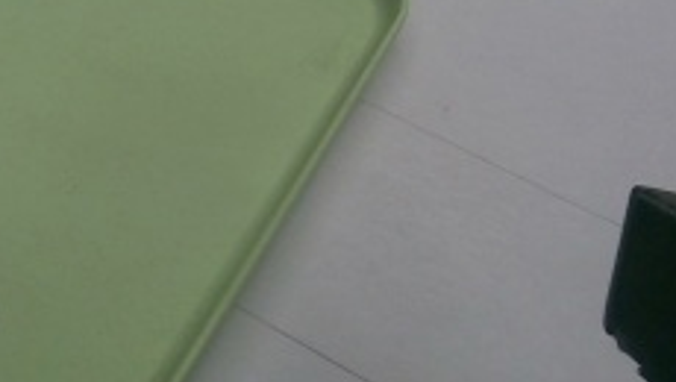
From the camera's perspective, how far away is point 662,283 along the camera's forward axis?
0.300 feet

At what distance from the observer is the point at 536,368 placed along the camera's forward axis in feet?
0.709

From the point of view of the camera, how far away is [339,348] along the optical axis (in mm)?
201

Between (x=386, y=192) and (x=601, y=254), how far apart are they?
3.10 inches

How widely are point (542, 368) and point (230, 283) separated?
4.04 inches

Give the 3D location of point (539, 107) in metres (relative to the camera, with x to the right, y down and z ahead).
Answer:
(0.079, -0.034, 0.270)

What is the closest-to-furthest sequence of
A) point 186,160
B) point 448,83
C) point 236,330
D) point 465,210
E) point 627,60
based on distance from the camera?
point 236,330 < point 186,160 < point 465,210 < point 448,83 < point 627,60

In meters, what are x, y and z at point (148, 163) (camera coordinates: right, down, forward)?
(-0.065, -0.010, 0.213)

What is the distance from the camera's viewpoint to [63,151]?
207 mm

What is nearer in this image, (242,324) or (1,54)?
(242,324)

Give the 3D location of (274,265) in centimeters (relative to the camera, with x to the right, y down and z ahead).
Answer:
(-2.1, 2.4, 20.9)

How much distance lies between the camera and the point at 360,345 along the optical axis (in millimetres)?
204

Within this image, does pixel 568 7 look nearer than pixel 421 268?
No

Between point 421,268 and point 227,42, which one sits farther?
point 227,42

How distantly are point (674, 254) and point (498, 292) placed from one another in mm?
139

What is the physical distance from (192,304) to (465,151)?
0.392 feet

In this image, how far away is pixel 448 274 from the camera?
0.224 meters

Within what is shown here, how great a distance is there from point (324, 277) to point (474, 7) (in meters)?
0.146

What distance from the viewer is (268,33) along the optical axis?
0.251m

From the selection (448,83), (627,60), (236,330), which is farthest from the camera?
(627,60)

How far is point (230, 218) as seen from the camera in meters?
0.211

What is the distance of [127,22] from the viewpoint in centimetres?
23.9

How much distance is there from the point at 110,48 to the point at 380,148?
0.357ft
